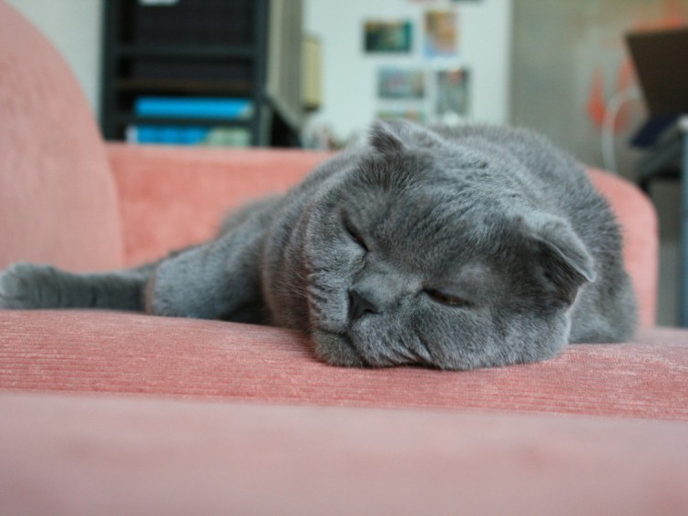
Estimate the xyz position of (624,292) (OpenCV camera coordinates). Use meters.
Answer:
(0.46, 0.06, 1.13)

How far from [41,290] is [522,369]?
832 mm

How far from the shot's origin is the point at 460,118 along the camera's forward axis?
3762mm

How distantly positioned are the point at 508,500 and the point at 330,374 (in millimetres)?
340

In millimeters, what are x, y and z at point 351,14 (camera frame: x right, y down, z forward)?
(41, -1391, 3893)

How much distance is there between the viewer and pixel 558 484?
385 mm

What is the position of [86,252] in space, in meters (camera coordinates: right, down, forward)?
(-0.58, -0.01, 1.53)

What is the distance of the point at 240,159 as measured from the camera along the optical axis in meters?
1.99

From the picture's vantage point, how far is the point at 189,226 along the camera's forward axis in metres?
1.97

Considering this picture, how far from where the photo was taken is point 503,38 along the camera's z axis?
12.4 ft

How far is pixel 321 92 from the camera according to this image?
12.8 ft

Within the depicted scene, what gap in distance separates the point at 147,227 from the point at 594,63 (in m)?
2.72

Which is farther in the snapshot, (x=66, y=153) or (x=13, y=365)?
(x=66, y=153)

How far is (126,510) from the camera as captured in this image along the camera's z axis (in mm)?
373

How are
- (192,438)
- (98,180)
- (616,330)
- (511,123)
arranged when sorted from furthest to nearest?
(511,123), (98,180), (616,330), (192,438)

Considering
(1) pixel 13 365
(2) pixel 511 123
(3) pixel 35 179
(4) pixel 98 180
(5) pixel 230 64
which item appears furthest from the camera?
(2) pixel 511 123

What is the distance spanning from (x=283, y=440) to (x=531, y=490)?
15cm

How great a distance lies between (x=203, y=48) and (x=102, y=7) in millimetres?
437

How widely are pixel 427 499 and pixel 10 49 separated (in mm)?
1259

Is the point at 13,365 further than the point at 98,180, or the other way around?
the point at 98,180

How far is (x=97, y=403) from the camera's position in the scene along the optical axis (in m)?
0.44

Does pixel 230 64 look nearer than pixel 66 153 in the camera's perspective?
No

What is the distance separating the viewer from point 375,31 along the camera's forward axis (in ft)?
12.7
